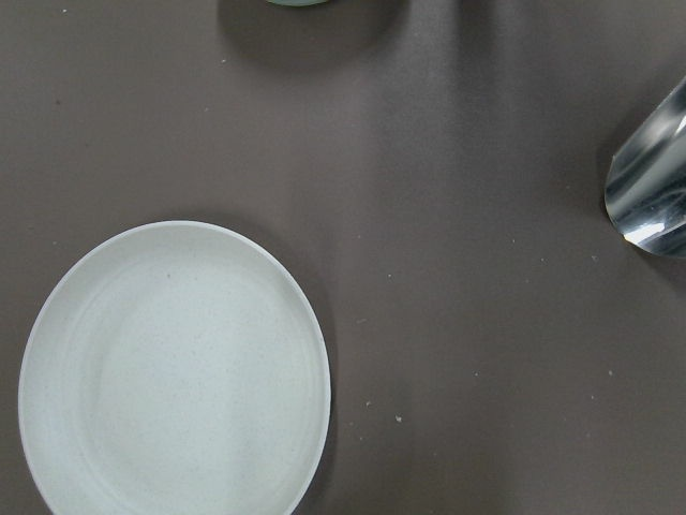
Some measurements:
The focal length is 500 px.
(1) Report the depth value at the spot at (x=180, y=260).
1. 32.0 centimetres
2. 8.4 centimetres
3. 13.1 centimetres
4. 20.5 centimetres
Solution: 1
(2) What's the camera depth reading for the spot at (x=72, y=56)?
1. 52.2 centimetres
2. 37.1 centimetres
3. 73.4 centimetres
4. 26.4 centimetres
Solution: 2
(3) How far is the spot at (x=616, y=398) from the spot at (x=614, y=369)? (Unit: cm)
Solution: 1.5 centimetres
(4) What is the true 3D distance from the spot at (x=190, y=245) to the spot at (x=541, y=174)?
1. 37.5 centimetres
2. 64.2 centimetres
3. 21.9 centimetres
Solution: 3
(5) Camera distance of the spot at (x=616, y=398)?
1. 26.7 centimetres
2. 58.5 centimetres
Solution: 1
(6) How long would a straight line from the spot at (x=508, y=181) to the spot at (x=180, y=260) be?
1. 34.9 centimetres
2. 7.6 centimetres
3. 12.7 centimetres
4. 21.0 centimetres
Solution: 4
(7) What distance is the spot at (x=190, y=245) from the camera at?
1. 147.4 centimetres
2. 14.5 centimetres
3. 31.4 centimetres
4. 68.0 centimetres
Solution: 3
